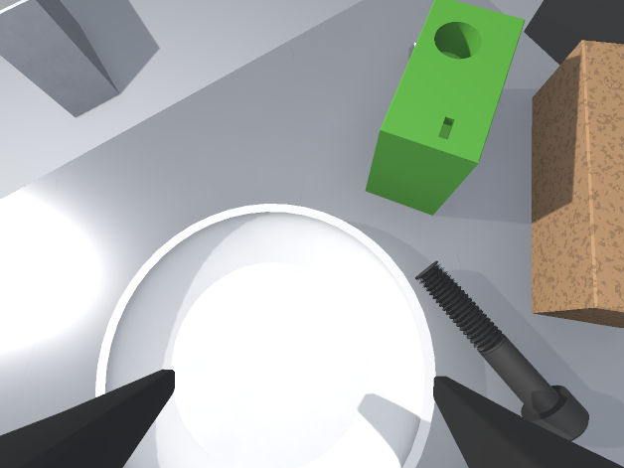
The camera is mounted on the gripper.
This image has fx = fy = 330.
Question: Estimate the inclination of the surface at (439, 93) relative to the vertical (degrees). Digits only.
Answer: 90

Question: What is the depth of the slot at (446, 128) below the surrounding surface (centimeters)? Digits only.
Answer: 0.5

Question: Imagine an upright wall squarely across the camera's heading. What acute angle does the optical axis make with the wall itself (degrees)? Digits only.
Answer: 17

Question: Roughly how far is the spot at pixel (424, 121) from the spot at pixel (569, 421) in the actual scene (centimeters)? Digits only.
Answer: 14.7

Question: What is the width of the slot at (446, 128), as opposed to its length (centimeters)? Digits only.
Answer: 0.4

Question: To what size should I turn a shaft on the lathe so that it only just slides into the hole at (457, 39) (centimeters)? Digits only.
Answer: 2.2

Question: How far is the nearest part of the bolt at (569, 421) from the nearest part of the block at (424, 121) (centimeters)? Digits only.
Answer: 3.1

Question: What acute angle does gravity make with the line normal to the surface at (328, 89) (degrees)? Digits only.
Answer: 0

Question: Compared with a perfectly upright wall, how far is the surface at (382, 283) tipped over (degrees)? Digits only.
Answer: 57

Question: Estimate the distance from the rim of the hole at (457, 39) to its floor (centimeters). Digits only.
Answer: 1.8

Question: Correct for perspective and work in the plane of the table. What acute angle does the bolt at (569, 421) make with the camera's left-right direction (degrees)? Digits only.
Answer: 53

